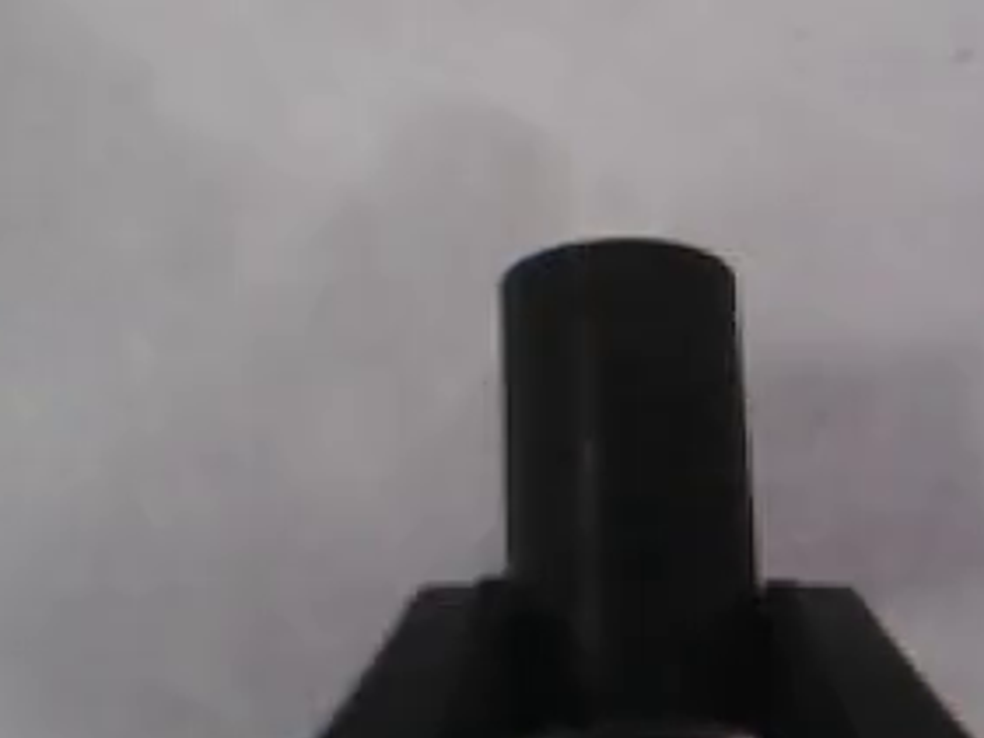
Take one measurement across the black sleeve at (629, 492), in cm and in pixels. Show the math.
Physical size ≈ 1.8 cm
Endpoints: (504, 495), (749, 491)
Apparent size = √((749 - 504)² + (495 - 491)²) = 245 px
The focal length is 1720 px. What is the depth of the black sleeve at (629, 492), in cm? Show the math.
Depth = focal length · physical size / apparent size = 1720 · 1.8 / 245 = 12.6 cm
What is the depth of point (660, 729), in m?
0.116
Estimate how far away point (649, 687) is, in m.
0.114
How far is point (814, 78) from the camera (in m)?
0.176
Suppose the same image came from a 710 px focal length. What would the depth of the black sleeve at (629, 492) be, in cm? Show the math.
Depth = focal length · physical size / apparent size = 710 · 1.8 / 245 = 5.2 cm
